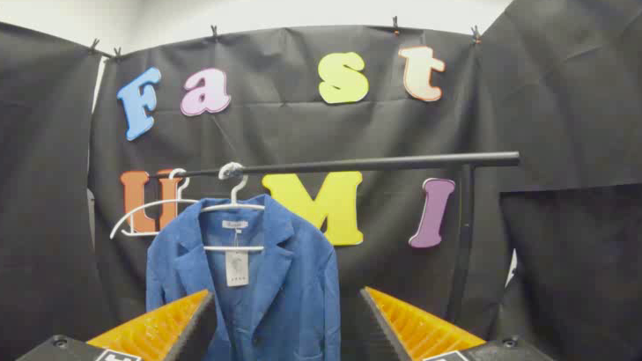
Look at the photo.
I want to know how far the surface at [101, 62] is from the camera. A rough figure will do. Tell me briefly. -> 41 in or so.
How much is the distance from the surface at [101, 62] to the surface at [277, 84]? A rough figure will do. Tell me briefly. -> About 41 in apart.
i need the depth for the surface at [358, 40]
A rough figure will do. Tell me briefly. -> 43 in, roughly.
